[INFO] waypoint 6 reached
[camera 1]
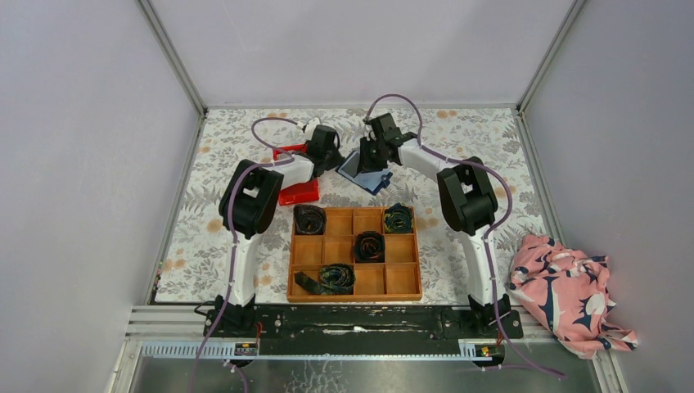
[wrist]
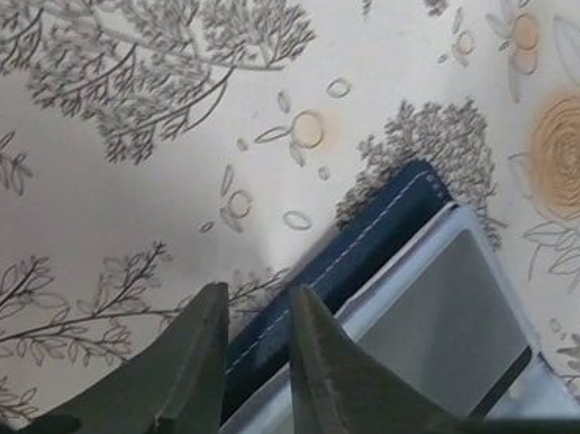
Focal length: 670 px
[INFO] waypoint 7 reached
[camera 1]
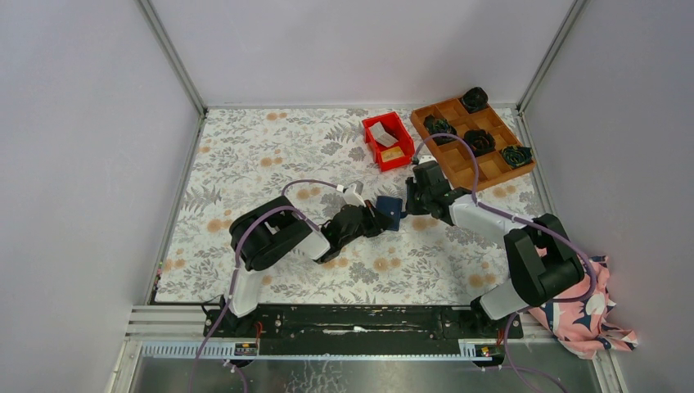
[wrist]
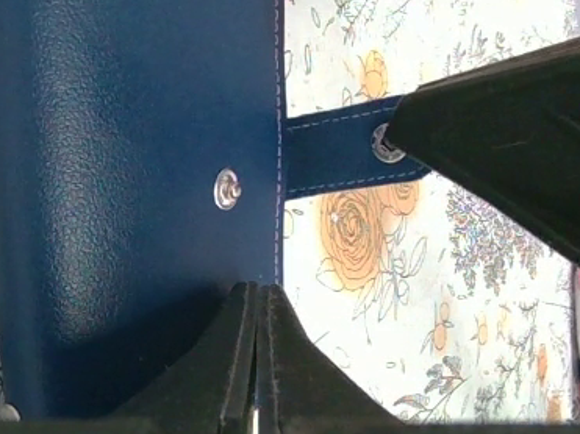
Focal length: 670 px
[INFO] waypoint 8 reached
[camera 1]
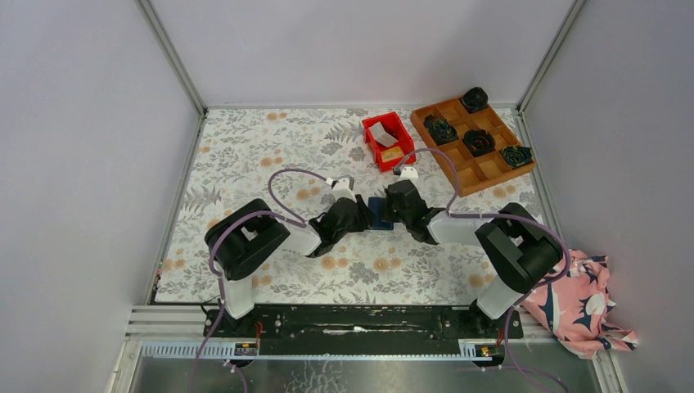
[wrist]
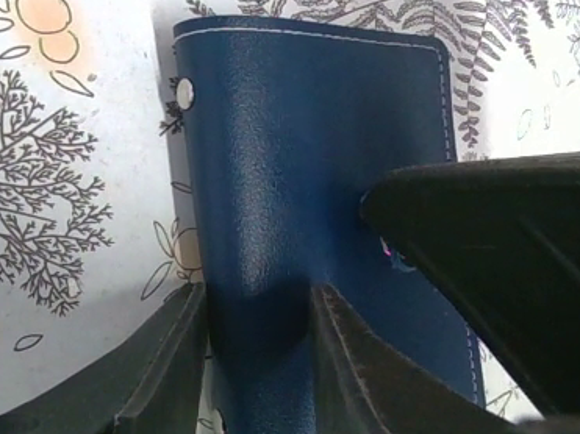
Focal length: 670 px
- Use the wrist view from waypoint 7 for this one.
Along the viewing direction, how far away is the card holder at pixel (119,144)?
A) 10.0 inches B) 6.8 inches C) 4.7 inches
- C
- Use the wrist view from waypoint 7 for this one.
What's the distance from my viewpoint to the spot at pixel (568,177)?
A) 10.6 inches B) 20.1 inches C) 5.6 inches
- C
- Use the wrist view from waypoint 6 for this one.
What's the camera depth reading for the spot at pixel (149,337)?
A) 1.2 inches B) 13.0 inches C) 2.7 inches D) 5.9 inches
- D
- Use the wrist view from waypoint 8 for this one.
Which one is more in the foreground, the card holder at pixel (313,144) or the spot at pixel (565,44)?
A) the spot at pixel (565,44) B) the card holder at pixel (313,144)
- B
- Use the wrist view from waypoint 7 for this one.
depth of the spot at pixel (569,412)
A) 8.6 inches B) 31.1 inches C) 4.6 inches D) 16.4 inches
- D
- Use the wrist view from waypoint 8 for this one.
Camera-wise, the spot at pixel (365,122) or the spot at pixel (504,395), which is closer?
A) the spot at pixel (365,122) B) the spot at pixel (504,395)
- A
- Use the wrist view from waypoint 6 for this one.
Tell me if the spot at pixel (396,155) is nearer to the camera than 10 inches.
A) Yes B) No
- A
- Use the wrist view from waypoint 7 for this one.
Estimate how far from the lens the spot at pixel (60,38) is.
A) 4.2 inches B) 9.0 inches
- A
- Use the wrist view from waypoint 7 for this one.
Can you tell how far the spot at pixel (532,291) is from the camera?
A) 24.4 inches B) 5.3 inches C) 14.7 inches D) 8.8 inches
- C
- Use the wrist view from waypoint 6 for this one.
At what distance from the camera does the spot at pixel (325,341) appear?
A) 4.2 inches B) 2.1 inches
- A
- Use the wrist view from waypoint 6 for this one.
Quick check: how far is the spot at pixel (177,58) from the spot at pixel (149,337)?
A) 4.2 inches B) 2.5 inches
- B
